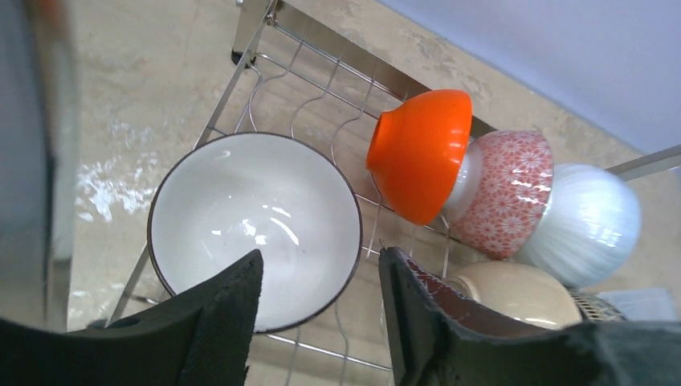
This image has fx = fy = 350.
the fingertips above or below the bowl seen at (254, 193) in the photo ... Below.
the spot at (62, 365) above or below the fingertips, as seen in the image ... Below.
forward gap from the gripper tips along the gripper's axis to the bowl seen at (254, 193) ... 0.060 meters.
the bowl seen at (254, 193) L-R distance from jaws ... Left by 0.047 meters.
